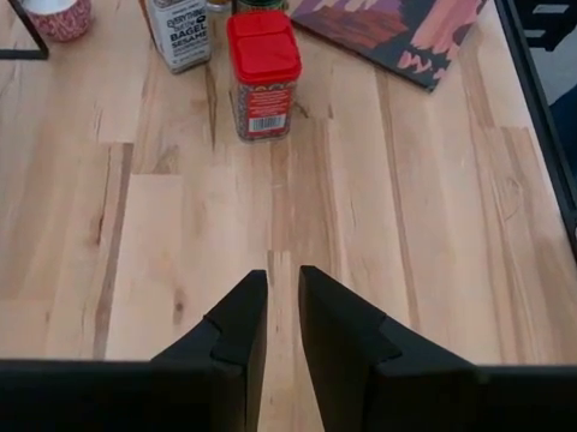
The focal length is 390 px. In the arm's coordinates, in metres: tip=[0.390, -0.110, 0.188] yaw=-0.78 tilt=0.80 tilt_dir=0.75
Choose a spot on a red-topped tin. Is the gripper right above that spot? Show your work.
Red-topped tin: at (260, 30)
Spot straight below the gripper: (256, 360)
Error right in the picture ≈ 0.000 m
Error up in the picture ≈ 0.219 m
Picture right, in the arm's axes = (cos(yaw), sin(yaw)) = (cos(-0.78), sin(-0.78)) = (0.711, -0.703)
Picture up, in the arm's axes = (-sin(yaw), cos(yaw)) = (0.703, 0.711)
Move = error right · picture right + error up · picture up = 0.000 · (0.711, -0.703) + 0.219 · (0.703, 0.711) = (0.154, 0.156) m
New position = tip + move = (0.390, -0.110) + (0.154, 0.156) = (0.544, 0.046) m
Length of the move = √(0.154² + 0.156²) = 0.219 m
Lined up (within 0.02 m)? 0.219 ≥ 0.02, so no
